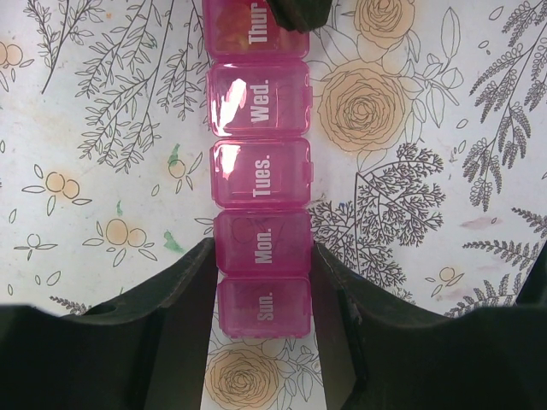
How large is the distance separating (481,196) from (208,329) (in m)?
0.14

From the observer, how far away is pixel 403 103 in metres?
0.15

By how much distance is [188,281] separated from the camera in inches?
3.75

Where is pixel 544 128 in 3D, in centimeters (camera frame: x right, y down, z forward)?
(12.6, -3.6, 15.1)

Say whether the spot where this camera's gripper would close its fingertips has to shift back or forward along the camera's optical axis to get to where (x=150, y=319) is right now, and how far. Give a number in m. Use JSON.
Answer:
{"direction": "back", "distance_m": 0.084}

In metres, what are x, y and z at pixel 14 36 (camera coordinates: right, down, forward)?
(-0.111, -0.076, 0.146)

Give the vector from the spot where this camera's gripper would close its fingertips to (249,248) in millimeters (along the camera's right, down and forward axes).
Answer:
(-6, -1, -12)

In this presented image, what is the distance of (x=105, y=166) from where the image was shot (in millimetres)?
155

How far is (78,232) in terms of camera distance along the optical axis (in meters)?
0.16

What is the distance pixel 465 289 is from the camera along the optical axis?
16.4 centimetres

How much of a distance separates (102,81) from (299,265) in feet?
0.39

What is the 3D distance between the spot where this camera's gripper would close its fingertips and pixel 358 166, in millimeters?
57

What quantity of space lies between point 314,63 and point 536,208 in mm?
125

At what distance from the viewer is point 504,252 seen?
0.16 metres

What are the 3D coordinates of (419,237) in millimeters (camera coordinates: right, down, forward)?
(73, 14, 160)

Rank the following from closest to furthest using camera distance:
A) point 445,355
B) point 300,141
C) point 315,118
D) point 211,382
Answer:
point 445,355, point 300,141, point 315,118, point 211,382

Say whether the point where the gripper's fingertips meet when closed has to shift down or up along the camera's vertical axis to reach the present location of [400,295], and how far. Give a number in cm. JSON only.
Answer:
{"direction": "down", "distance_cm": 2.5}

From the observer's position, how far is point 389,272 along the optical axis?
0.534 ft

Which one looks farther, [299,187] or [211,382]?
[211,382]

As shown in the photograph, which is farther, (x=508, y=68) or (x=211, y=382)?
(x=211, y=382)

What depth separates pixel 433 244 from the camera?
16.0 cm

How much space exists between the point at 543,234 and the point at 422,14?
0.386ft

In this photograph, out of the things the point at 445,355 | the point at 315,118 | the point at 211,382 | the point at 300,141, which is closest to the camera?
the point at 445,355

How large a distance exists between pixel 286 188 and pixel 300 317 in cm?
5.5

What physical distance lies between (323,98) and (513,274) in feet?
0.41

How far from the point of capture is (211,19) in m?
0.13
